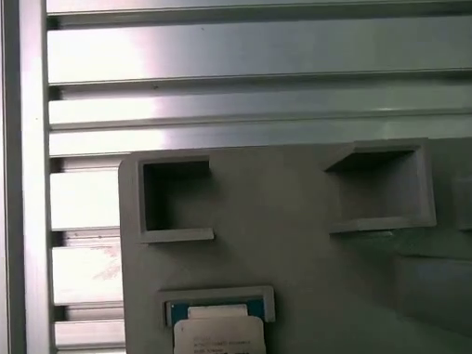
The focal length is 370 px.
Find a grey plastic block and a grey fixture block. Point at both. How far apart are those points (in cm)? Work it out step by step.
Grey plastic block: at (381, 177), depth: about 18.5 cm
Grey fixture block: at (163, 177), depth: about 18.5 cm
Gap in the image plane: about 11.0 cm
Depth gap = 18.5 - 18.5 = 0.0 cm
Total distance = sqrt(gap in the image plane^2 + depth gap^2) = sqrt(11.0^2 + 0.0^2) = 11.0 cm
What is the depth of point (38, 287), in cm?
19.6
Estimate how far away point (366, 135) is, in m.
0.201
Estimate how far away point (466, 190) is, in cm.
18.7
